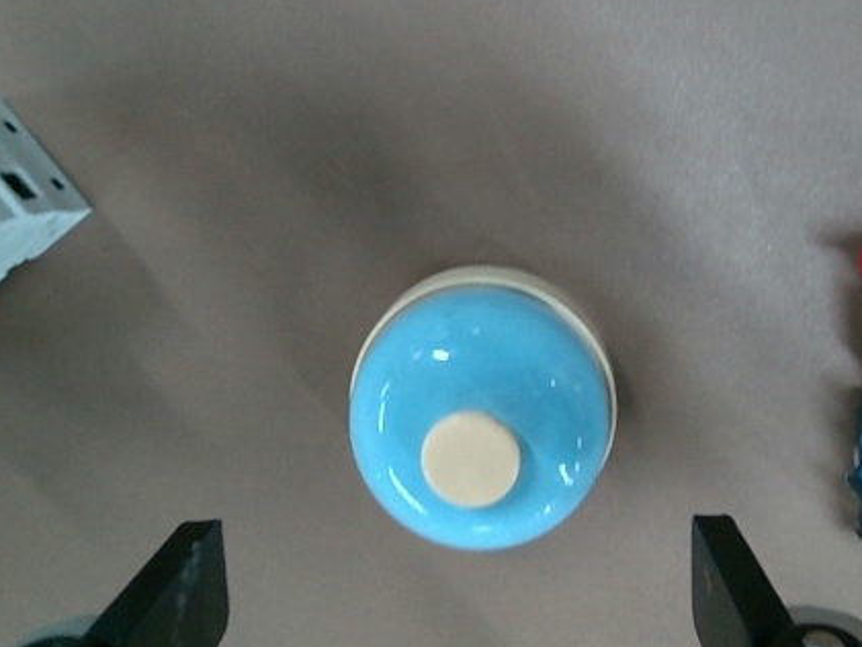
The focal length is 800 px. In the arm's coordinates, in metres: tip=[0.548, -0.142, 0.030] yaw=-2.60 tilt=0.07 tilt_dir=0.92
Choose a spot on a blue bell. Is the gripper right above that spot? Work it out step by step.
Blue bell: pixel (484, 404)
Spot straight below the gripper: (458, 527)
Gap right in the image ≈ 0.006 m
Gap up in the image ≈ 0.028 m
Image right, in the arm's axes = (cos(yaw), sin(yaw)) = (cos(-2.60), sin(-2.60)) = (-0.857, -0.516)
Image up, in the arm's axes = (-sin(yaw), cos(yaw)) = (0.516, -0.857)
Move = gap right · image right + gap up · image up = 0.006 · (-0.857, -0.516) + 0.028 · (0.516, -0.857) = (0.009, -0.027) m
Target = tip + move = (0.548, -0.142) + (0.009, -0.027) = (0.557, -0.169) m
Length of the move = √(0.009² + (-0.027)²) = 0.028 m
Lined up (within 0.02 m)? 0.028 ≥ 0.02, so no
